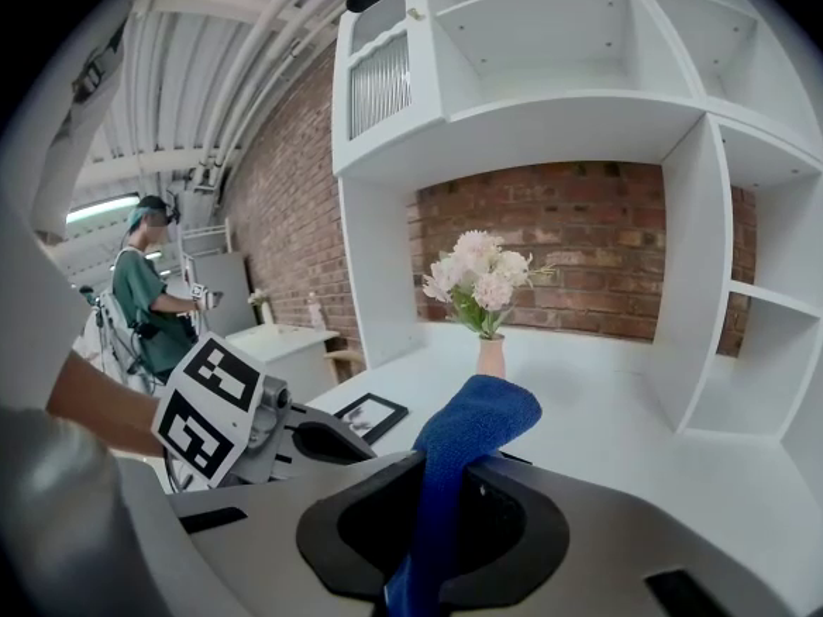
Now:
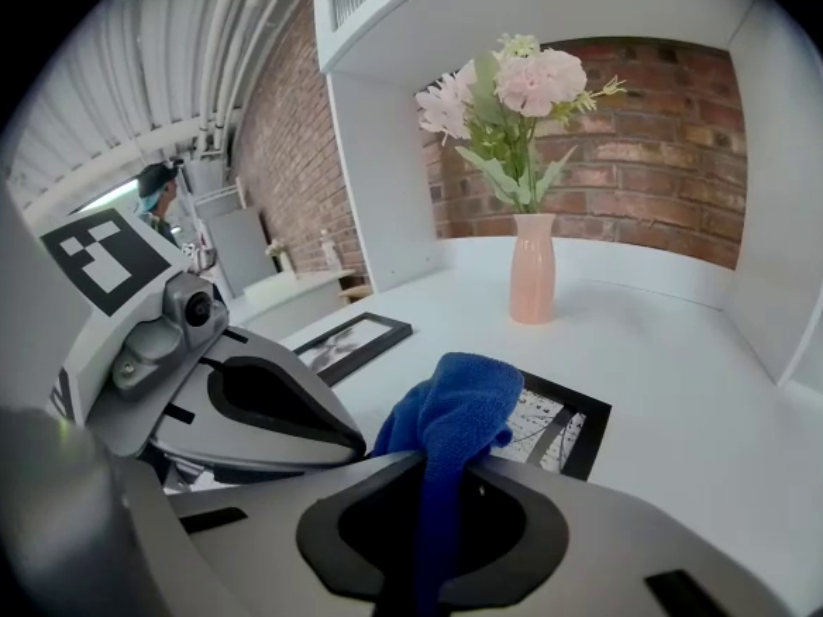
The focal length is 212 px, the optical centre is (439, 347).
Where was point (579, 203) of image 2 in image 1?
[530, 299]
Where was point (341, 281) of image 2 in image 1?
[326, 342]
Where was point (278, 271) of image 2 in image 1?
[259, 320]
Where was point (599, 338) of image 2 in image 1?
hidden
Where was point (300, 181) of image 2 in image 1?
[292, 240]
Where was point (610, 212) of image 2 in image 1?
[553, 305]
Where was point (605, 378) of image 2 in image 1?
[533, 444]
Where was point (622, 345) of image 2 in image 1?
[549, 419]
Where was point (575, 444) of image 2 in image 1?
hidden
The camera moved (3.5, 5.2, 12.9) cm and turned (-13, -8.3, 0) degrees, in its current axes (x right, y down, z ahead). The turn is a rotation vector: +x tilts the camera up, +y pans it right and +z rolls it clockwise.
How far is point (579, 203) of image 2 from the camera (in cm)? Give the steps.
Match in image 1: (530, 299)
Lens distortion: too large to triangulate
Depth by eye ≈ 36.3 cm
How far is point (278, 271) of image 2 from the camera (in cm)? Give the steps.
Match in image 1: (259, 320)
Lens distortion: too large to triangulate
Depth by eye ≈ 177.6 cm
